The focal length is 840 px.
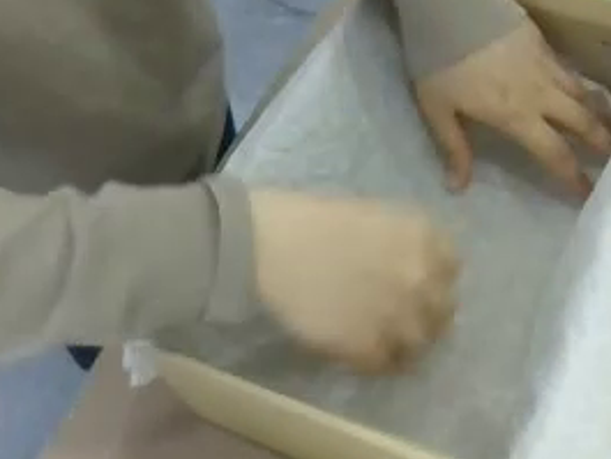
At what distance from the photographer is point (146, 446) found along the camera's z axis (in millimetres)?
529

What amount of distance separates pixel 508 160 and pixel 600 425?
0.868ft

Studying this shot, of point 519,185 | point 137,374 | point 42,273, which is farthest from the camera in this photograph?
point 519,185

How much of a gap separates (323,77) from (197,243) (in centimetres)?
16.3

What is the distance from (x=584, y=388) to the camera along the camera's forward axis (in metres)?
0.374

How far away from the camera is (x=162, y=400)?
54.5 cm

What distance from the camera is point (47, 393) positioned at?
1.679m

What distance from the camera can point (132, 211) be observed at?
393mm

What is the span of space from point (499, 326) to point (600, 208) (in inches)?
4.89

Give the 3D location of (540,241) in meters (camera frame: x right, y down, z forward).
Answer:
(0.160, 0.006, 0.555)

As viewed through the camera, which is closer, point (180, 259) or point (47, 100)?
point (180, 259)

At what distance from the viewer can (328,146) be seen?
51.2cm

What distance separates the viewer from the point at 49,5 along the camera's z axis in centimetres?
51.4

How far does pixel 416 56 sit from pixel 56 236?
0.270m

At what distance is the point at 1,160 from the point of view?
0.587 meters

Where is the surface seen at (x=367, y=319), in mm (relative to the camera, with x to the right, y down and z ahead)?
(32, 47, 434)

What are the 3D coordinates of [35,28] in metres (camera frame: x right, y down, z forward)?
(-0.173, -0.132, 0.514)

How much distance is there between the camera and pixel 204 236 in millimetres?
400

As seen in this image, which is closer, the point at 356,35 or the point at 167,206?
the point at 167,206

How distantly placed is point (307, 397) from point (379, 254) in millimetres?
135

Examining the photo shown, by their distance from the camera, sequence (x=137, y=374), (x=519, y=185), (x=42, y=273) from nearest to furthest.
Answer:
(x=42, y=273), (x=137, y=374), (x=519, y=185)

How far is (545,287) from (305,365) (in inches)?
6.54

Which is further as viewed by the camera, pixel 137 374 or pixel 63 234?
pixel 137 374
